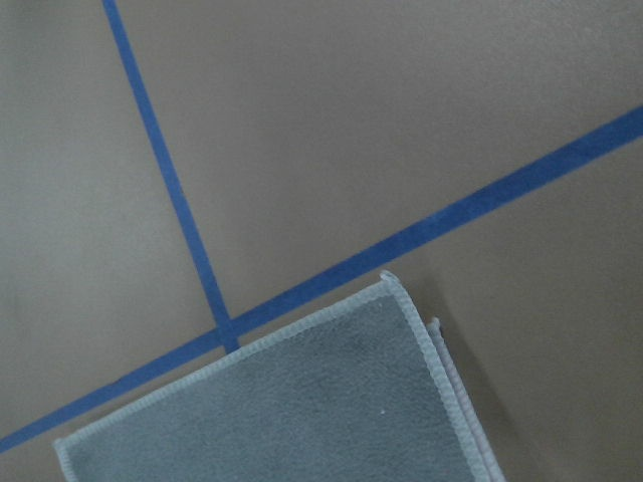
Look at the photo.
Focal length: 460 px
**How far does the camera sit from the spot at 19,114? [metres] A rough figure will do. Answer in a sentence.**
The z-distance from the camera to the spot at 19,114 is 0.30 meters.

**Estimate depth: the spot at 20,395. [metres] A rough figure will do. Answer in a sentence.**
The spot at 20,395 has a depth from the camera of 0.29 meters.

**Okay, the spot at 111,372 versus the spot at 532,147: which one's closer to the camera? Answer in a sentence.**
Measured from the camera, the closer of the spot at 111,372 and the spot at 532,147 is the spot at 532,147.

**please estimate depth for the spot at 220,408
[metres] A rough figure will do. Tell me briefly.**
The spot at 220,408 sits 0.23 meters from the camera.

